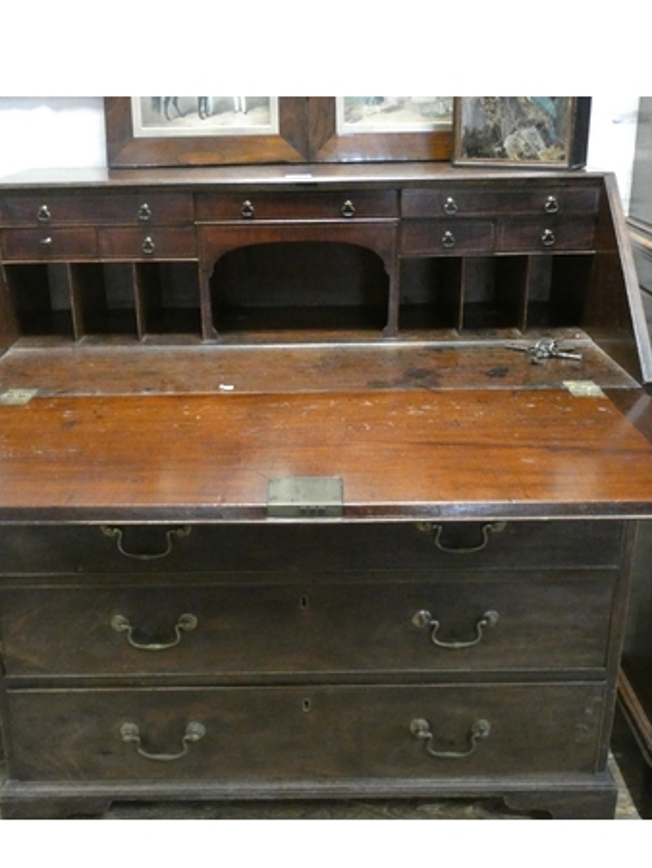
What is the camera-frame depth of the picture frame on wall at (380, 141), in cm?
190.6
